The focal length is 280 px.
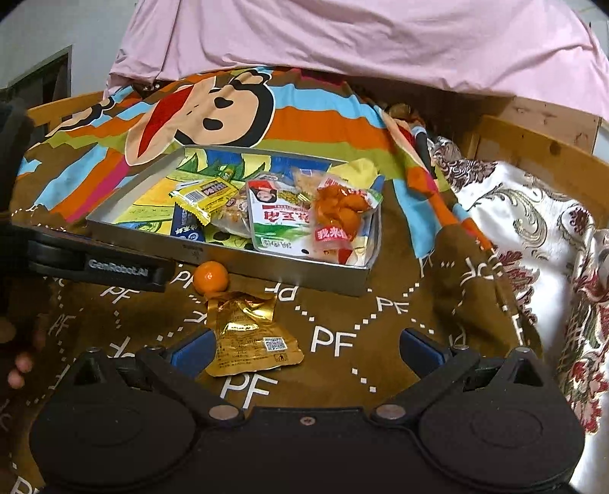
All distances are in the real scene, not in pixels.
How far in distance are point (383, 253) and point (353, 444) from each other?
0.259 meters

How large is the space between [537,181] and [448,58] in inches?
14.81

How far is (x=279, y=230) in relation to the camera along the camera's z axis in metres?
0.277

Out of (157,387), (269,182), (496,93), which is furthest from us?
(496,93)

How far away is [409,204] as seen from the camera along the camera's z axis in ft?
1.192

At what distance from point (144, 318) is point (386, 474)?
225 millimetres

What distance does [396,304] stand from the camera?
245mm

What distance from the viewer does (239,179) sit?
427 millimetres

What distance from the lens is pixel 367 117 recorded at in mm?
521

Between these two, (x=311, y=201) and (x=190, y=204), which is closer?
(x=190, y=204)

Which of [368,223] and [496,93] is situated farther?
[496,93]

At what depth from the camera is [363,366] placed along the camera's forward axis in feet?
0.608

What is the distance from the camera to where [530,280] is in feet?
0.624

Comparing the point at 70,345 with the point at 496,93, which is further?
the point at 496,93

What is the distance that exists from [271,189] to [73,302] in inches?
10.27

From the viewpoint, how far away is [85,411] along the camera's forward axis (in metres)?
0.044

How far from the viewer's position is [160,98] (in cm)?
57.3

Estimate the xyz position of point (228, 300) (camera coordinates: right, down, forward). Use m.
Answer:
(-0.066, 0.032, 0.230)

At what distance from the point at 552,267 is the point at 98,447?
0.319 meters

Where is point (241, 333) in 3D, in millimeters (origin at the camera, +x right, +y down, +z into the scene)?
(-46, 50, 190)

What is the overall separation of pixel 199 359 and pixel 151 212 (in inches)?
12.65

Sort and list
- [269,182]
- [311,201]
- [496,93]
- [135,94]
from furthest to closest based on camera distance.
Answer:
[135,94] → [496,93] → [269,182] → [311,201]

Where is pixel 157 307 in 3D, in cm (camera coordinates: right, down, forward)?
(-13.1, 3.9, 22.1)
